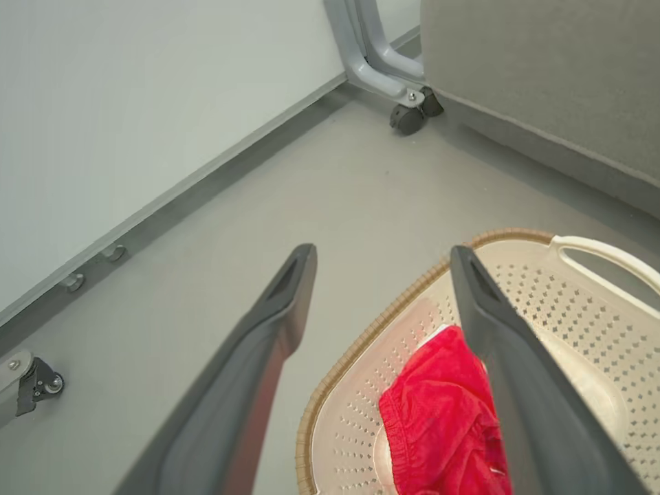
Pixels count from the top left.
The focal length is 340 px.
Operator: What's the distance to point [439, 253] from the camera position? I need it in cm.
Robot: 47.2
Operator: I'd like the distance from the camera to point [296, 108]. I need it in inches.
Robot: 26.7
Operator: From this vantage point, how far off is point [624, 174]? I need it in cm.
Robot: 33.6
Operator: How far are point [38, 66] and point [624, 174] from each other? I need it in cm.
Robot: 72.7
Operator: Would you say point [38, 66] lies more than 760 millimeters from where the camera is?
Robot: no
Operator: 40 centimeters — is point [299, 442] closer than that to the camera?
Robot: yes
